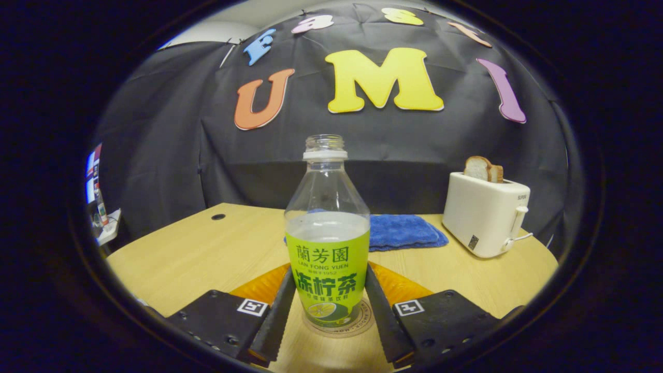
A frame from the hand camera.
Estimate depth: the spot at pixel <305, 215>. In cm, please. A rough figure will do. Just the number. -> 10
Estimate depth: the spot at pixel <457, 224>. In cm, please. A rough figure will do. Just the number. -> 29
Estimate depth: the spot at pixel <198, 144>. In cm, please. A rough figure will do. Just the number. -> 69
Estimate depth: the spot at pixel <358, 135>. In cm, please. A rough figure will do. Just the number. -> 44
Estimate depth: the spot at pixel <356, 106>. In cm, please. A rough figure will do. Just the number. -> 43
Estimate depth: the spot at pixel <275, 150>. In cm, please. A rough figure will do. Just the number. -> 55
